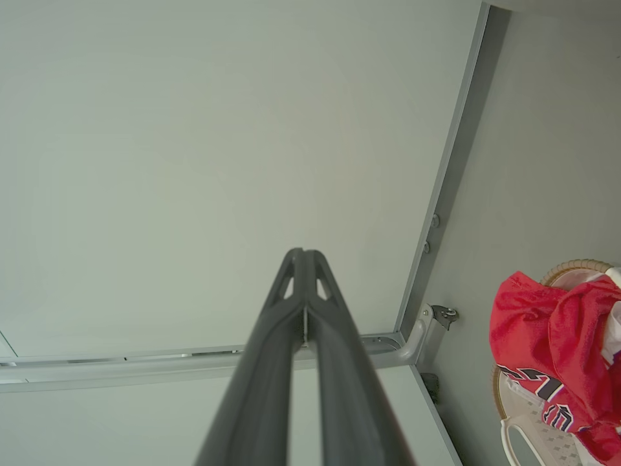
Is the spot at (x=123, y=384) at less than 50 centimetres from the camera? Write 1 for yes and 0 for no.
0
What's the distance from my viewpoint to the spot at (x=572, y=80)?
50.7 centimetres
Range to the clothing @ (x=566, y=343)?
35.8 centimetres
Distance of the spot at (x=226, y=259) from the lens?
81.2 centimetres
Need to know the nearer one: the spot at (x=198, y=173) or the spot at (x=92, y=374).
the spot at (x=198, y=173)
How far off is the spot at (x=379, y=200) from whoever took this picture?
78.1 centimetres
The spot at (x=239, y=219) is less than 160 centimetres from camera, true? Write 1 for yes and 0 for no.
1
